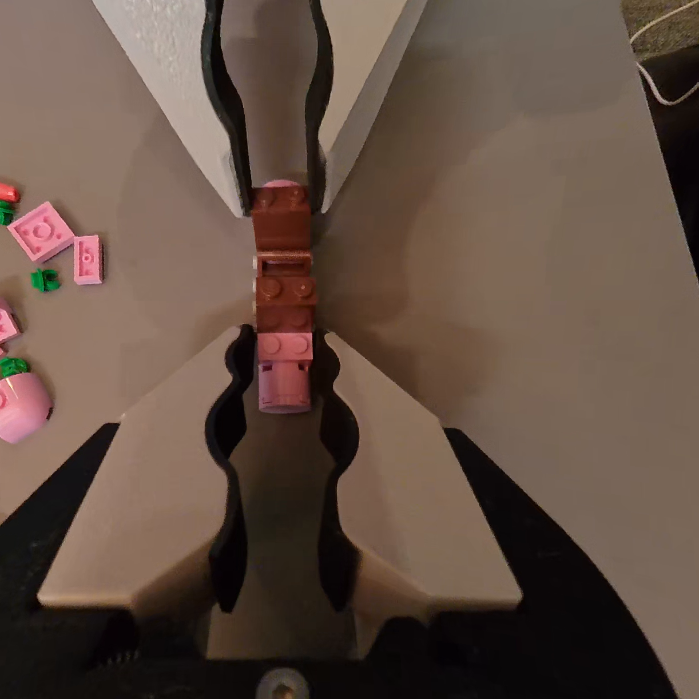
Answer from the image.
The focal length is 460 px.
point [70, 83] depth from viewpoint ... 167 mm
far object point [269, 629] vs point [463, 122] ... point [463, 122]
closest between point [155, 73] and point [684, 604] ... point [155, 73]
point [444, 52] vs point [465, 520] farther ... point [444, 52]
